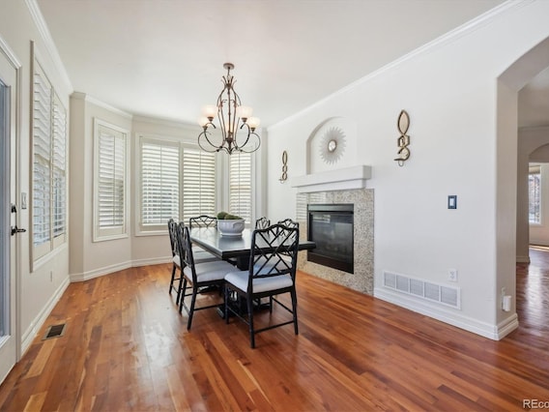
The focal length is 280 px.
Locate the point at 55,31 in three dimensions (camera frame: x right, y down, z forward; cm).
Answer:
(-206, -164, 265)

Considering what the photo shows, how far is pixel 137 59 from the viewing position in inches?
123

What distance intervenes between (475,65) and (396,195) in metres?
1.39

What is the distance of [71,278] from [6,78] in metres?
3.10

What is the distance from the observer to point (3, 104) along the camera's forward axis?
1886 mm

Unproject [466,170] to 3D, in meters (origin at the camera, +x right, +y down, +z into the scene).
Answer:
(1.75, -0.32, 2.54)

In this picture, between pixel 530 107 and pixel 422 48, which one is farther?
pixel 530 107

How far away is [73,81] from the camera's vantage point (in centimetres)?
371

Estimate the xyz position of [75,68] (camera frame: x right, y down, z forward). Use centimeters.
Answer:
(-237, -164, 336)

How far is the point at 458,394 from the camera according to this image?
1.66 m

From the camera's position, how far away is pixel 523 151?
225 inches

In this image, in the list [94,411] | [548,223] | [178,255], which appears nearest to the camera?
[94,411]

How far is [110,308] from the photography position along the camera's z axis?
10.1 ft

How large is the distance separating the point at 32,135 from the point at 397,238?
3.71 meters

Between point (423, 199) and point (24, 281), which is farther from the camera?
point (423, 199)

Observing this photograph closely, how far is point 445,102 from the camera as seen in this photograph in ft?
8.92

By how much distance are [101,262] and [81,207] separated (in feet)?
3.09

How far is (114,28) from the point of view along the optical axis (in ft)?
8.49

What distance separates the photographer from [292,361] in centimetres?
203

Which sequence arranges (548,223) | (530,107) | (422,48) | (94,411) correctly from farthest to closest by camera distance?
(548,223), (530,107), (422,48), (94,411)

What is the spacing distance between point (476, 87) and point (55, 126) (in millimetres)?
4473

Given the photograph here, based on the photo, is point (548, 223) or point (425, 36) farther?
point (548, 223)

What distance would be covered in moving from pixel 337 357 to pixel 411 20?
2857mm
